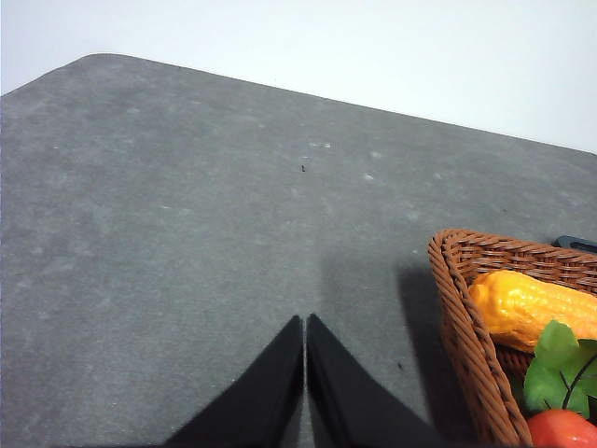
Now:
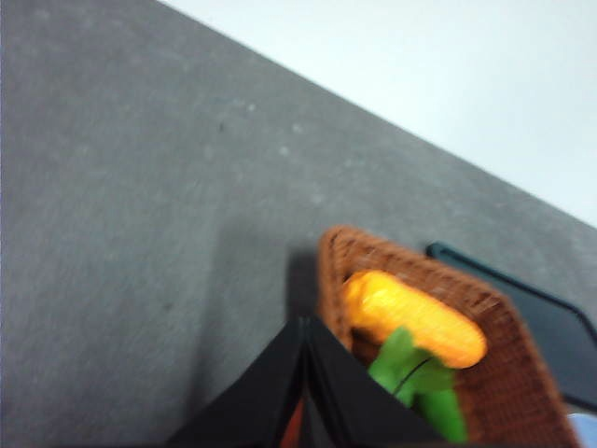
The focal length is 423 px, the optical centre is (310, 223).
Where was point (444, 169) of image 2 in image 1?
[547, 161]
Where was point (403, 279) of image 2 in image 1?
[536, 276]
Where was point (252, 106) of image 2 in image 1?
[328, 144]
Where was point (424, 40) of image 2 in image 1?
[488, 37]
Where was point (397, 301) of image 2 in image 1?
[537, 296]
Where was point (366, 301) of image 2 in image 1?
[499, 303]
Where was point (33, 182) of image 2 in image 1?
[146, 247]
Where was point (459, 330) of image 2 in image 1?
out of view
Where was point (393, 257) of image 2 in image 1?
[518, 251]
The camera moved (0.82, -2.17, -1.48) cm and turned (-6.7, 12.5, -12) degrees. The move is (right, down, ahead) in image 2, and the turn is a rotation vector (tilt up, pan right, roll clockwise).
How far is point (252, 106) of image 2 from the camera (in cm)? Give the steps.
Same point in image 1: (328, 144)
Lens distortion: small
Corrected for the turn = (328, 144) rotated by (6.7, -12.5, 12) degrees = (257, 86)
Parallax in y = 86 - 106 = -20 px
Pixels from centre = 86 - 223 = -137 px
Depth = (focal length * move down - pixels from centre * move ahead) / parallax = (423 * (-2.17) - (-137) * (-1.48)) / (-20) = (-917.91 - 202.76) / (-20) = -1120.67 / (-20) = 56.0 cm
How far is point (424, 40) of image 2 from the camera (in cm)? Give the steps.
Same point in image 1: (488, 37)
Lens distortion: small
Corrected for the turn = (488, 37) rotated by (6.7, -12.5, 12) degrees = (432, 23)
Parallax in y = 23 - 40 = -17 px
Pixels from centre = 23 - 223 = -200 px
Depth = (focal length * move down - pixels from centre * move ahead) / parallax = (423 * (-2.17) - (-200) * (-1.48)) / (-17) = (-917.91 - 296) / (-17) = -1213.91 / (-17) = 71.4 cm
